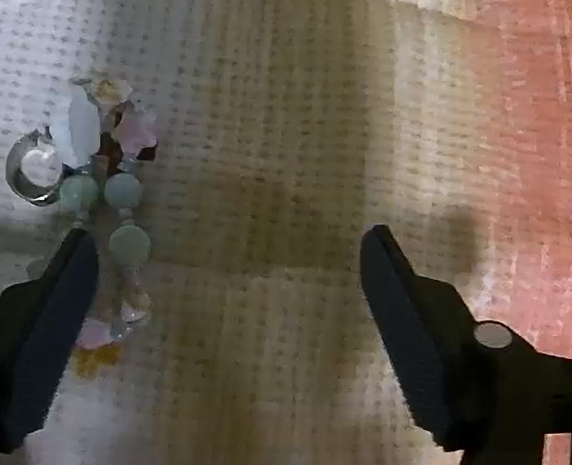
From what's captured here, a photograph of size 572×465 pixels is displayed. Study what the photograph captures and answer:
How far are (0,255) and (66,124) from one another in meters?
0.042

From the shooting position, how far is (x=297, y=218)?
13.7cm

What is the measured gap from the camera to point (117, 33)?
0.138m

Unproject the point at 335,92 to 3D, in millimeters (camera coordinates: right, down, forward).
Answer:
(15, -41, 143)

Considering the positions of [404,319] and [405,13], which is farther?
[405,13]

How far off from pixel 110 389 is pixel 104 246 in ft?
0.128

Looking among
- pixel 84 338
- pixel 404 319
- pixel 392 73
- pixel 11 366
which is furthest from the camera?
pixel 392 73

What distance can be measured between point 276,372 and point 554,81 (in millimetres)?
133

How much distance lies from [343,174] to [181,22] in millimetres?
67

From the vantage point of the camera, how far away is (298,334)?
0.132 meters

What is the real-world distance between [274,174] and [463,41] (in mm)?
79

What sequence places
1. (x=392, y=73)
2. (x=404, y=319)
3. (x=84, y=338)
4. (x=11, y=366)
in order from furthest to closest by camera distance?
(x=392, y=73) > (x=84, y=338) > (x=404, y=319) > (x=11, y=366)

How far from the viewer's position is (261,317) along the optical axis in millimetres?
132

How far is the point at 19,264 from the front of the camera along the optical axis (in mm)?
126

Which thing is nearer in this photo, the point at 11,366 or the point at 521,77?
the point at 11,366

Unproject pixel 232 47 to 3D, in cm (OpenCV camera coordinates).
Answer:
(-1.6, -5.5, 14.1)

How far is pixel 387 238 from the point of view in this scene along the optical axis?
0.359 ft

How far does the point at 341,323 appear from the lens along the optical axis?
0.441 feet

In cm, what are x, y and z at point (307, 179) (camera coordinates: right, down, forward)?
(0.6, -1.5, 13.9)

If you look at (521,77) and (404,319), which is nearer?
(404,319)

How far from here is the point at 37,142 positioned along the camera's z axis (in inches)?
5.14

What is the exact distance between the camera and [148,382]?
0.412 ft
